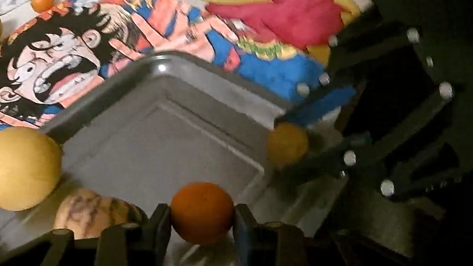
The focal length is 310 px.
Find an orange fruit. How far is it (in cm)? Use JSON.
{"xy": [202, 210], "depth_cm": 14.5}
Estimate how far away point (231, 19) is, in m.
0.297
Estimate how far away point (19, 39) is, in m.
0.333
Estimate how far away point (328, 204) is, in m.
0.180
